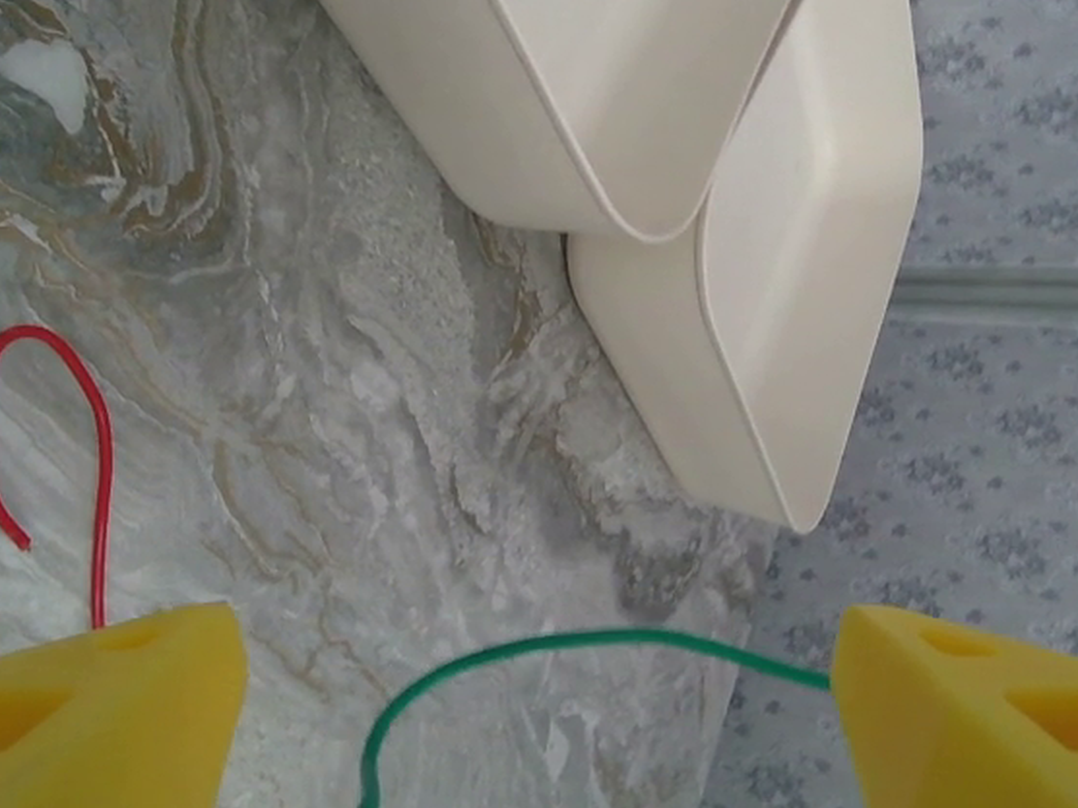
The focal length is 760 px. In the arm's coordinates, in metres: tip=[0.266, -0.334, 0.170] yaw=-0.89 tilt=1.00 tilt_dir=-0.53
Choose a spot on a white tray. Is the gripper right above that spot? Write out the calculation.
White tray: at (567, 64)
Going straight down, the gripper lands at: (8, 451)
Gap right in the picture ≈ 0.227 m
Gap up in the picture ≈ 0.128 m
Picture right, in the arm's axes = (cos(yaw), sin(yaw)) = (cos(-0.89), sin(-0.89)) = (0.629, -0.777)
Picture up, in the arm's axes = (-sin(yaw), cos(yaw)) = (0.777, 0.629)
Move = gap right × picture right + gap up × picture up = 0.227 × (0.629, -0.777) + 0.128 × (0.777, 0.629) = (0.242, -0.096) m
New position = tip + move = (0.266, -0.334) + (0.242, -0.096) = (0.508, -0.430) m
Distance to move = √(0.242² + (-0.096)²) = 0.260 m
Lined up (within 0.02 m)? 0.260 ≥ 0.02, so no
